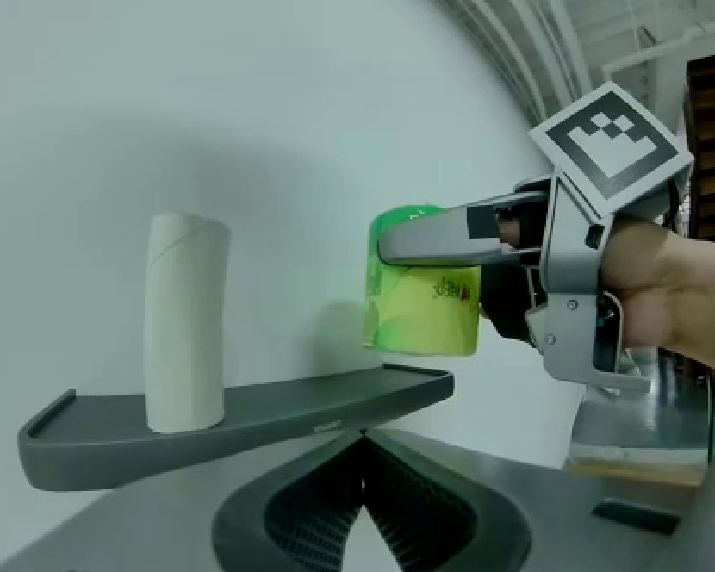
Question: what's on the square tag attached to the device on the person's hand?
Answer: A black and white blocky fiducial-style pattern with a white border.

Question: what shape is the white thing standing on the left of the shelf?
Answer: It's a tall, upright cylinder.

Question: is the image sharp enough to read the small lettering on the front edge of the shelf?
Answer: No, the image is too soft to read it clearly.

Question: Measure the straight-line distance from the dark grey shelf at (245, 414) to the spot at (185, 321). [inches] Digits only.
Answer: 2.2

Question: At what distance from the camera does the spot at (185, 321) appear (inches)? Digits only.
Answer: 4.1

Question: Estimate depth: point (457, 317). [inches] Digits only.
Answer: 6.9

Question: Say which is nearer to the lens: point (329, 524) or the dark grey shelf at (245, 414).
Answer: point (329, 524)

